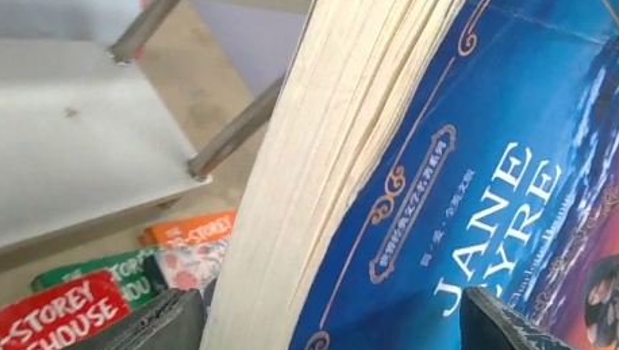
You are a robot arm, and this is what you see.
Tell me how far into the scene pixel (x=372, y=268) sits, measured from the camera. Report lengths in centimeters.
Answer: 12.7
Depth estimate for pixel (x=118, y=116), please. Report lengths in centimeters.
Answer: 62.6
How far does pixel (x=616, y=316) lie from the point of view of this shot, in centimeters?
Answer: 23.4
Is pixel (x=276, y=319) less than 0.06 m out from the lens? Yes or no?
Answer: no
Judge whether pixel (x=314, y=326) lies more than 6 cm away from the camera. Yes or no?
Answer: yes
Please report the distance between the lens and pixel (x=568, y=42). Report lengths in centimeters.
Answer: 14.4
